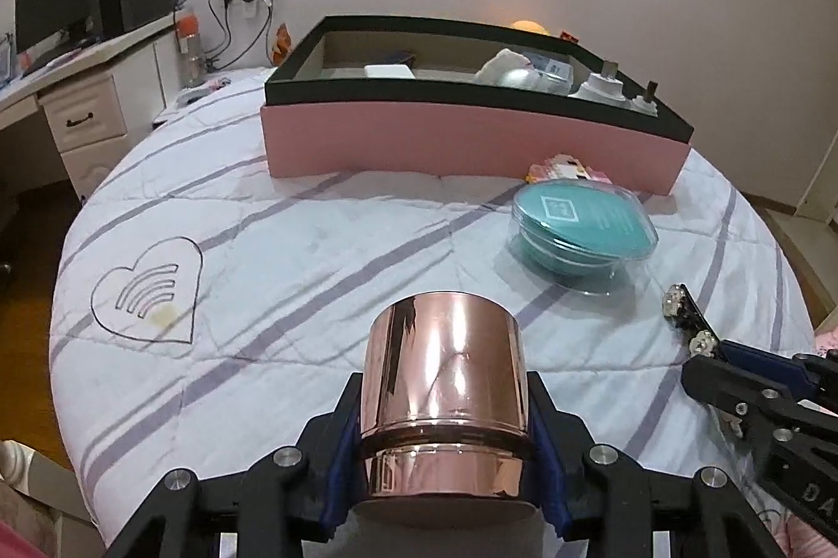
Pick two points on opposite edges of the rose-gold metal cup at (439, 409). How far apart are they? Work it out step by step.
Actual size ≈ 3.9 cm
Edges: (360, 409), (527, 409)
Size in the image = 527 − 360 = 167 px
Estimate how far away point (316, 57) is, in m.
0.301
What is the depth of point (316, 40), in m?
0.294
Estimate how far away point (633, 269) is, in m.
0.188
